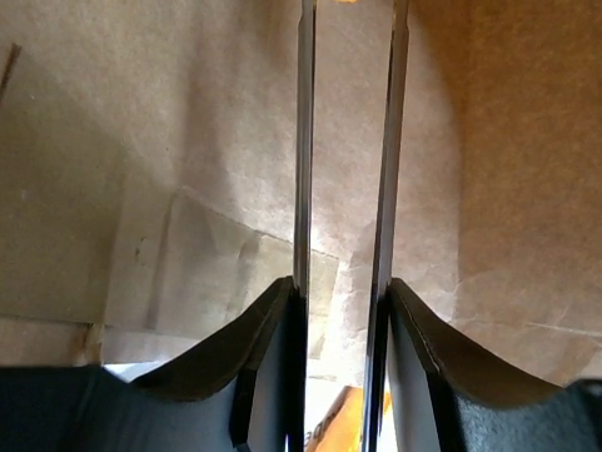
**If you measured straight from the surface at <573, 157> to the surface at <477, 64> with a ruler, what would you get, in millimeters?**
73 millimeters

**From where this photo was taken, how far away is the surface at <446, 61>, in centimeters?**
23.5 centimeters

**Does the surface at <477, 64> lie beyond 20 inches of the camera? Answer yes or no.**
no

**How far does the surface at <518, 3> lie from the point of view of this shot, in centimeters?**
23.6 centimeters

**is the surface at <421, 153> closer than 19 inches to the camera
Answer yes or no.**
yes

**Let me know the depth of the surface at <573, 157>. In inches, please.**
7.6 inches

